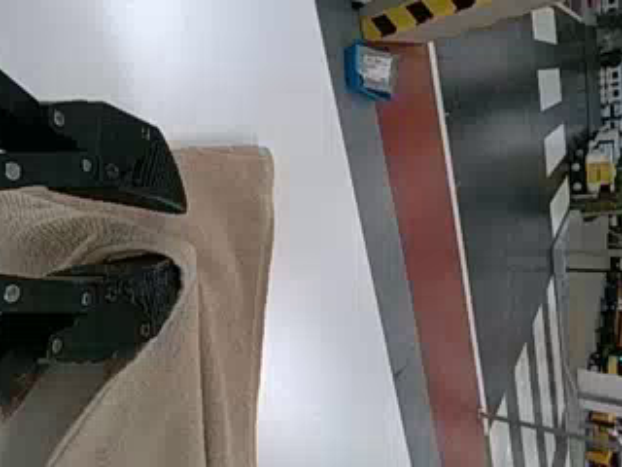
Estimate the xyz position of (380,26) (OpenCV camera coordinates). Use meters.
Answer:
(0.338, -1.008, 2.023)

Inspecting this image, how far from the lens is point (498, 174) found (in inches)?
154.17

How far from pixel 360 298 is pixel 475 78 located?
349.2 centimetres

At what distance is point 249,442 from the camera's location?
385 mm

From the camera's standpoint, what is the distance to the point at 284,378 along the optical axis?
0.453 m

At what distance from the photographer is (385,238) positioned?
2.199 meters

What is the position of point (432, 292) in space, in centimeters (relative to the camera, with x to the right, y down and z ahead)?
(77.4, 37.7, 264.6)

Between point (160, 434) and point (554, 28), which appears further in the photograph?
point (554, 28)

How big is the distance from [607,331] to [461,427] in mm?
9044

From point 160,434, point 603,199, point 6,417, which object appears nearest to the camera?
point 6,417

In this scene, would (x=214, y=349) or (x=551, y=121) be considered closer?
(x=214, y=349)

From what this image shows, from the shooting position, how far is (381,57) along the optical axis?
76.96 inches

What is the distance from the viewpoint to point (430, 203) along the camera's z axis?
8.762 feet

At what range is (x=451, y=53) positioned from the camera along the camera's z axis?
305.5cm

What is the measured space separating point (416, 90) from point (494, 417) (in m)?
2.539

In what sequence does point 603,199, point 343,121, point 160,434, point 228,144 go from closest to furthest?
1. point 160,434
2. point 228,144
3. point 343,121
4. point 603,199

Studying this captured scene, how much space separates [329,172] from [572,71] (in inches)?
383.30

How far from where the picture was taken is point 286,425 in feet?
1.485

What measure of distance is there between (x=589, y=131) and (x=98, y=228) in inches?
485.81

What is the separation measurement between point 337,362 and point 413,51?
2.471 meters

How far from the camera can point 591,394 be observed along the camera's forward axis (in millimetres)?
6238

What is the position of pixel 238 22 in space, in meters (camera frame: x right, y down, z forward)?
(-0.072, -0.209, 0.417)

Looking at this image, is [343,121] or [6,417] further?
[343,121]
